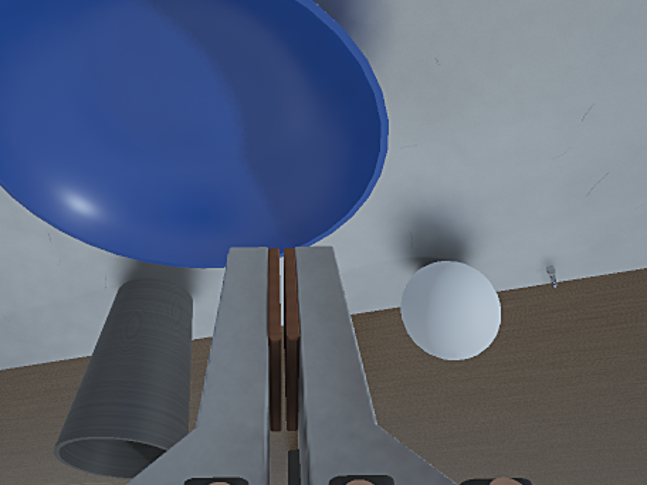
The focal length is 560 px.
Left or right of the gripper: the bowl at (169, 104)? left
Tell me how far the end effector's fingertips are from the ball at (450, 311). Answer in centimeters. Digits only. 23.1
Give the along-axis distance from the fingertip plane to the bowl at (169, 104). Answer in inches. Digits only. 6.3
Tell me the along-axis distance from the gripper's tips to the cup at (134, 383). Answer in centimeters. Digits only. 13.2
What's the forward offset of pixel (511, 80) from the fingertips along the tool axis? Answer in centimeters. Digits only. 15.4
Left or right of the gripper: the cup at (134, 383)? left
